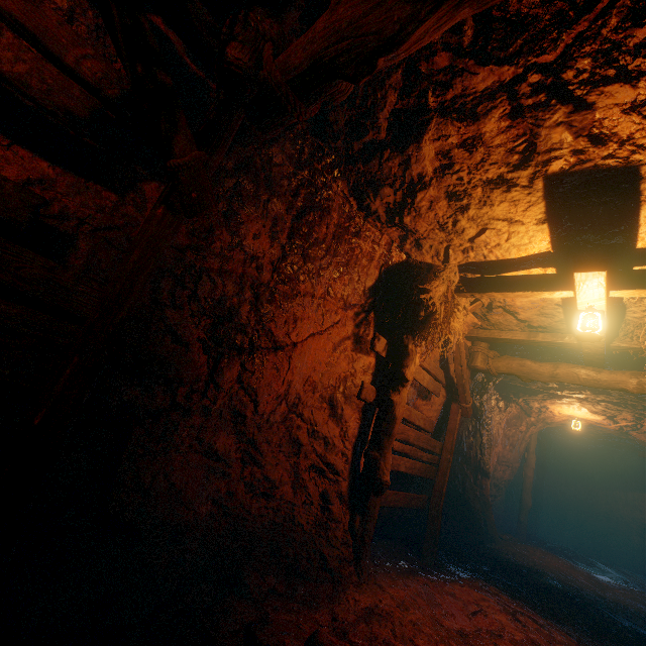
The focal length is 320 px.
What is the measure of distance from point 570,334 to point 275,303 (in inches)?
201

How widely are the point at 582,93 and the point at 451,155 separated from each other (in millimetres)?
1057

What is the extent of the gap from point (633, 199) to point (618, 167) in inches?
20.3

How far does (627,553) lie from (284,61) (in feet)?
67.6

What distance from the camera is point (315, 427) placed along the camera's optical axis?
415cm

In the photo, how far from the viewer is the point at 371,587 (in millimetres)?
3854

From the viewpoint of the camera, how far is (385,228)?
15.0ft

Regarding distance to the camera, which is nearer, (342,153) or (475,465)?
(342,153)

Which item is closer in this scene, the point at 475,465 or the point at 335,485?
the point at 335,485

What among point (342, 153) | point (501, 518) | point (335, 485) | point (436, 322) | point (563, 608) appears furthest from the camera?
point (501, 518)

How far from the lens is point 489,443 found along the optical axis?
10.1m

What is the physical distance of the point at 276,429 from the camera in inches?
149

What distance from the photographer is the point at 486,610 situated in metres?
4.27

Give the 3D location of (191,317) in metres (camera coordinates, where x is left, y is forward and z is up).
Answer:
(1.15, 2.82, 0.05)

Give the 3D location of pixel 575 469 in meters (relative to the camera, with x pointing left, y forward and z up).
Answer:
(-12.21, 15.59, -7.09)

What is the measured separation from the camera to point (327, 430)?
421 cm

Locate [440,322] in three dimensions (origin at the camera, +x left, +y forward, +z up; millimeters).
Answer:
(-1675, 4602, 7)

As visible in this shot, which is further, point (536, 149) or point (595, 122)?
point (536, 149)

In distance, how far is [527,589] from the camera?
20.5ft

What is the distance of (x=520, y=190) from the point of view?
332cm

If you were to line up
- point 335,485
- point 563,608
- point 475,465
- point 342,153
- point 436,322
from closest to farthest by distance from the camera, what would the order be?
point 342,153
point 335,485
point 436,322
point 563,608
point 475,465

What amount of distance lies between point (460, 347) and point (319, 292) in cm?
321

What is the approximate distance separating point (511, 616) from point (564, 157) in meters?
5.54
